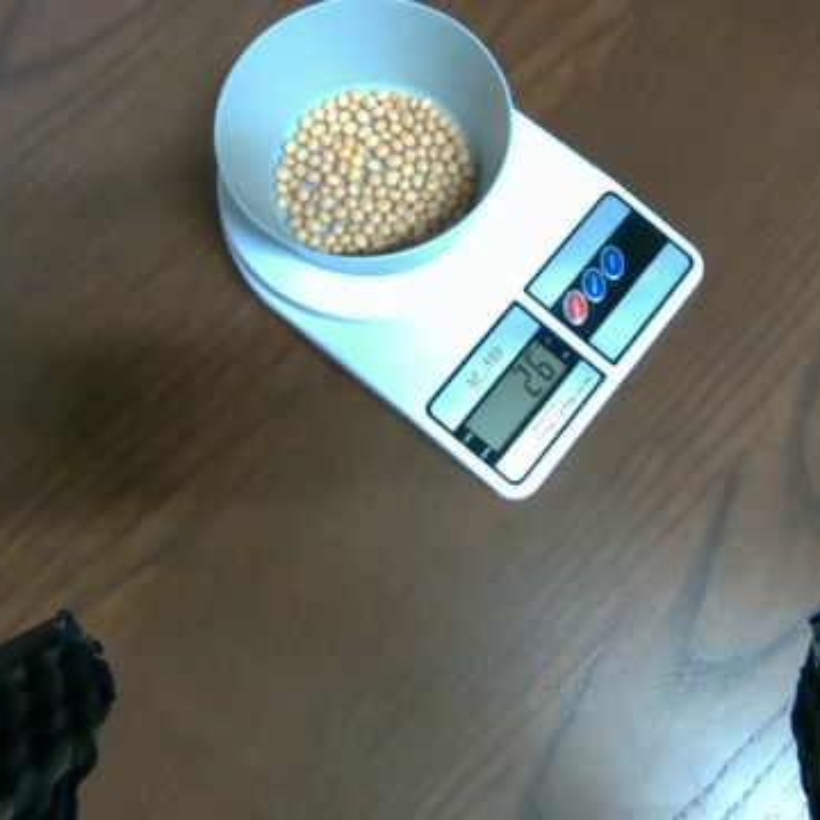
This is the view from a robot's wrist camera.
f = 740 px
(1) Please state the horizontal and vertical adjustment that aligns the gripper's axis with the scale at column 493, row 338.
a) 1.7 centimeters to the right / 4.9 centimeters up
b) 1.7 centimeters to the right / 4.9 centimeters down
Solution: b
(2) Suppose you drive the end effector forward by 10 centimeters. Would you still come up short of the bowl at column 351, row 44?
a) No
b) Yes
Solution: b
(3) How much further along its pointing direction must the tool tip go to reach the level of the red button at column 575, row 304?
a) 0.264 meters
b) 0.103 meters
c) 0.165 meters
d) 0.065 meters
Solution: a
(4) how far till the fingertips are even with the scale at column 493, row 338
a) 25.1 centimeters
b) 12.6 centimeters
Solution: a
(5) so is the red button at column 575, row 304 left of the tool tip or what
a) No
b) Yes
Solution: a
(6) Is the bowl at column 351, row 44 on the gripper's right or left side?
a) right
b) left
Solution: b
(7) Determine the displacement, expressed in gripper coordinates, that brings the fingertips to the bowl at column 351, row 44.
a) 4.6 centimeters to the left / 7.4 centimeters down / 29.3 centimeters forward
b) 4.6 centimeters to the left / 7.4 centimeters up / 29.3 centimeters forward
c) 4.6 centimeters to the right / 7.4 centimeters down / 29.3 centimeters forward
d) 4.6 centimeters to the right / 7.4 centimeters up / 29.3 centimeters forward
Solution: b
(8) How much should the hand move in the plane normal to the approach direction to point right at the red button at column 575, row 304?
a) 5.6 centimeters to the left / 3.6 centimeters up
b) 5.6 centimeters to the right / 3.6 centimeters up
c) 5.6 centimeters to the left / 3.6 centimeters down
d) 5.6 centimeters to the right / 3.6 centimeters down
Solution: d
